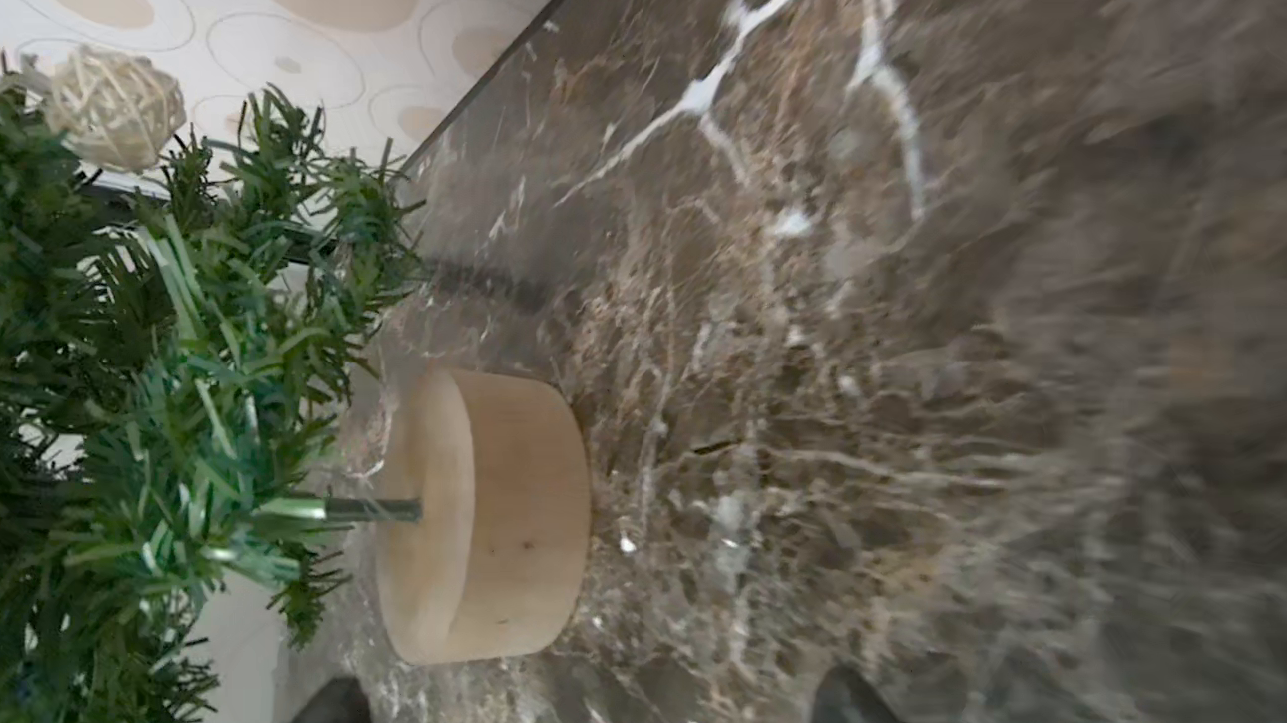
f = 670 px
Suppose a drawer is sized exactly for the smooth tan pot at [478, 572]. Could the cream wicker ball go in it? yes
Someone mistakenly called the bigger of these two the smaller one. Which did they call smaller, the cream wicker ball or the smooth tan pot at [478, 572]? the smooth tan pot
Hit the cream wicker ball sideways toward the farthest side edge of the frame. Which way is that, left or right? right
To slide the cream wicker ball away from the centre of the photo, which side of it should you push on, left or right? right
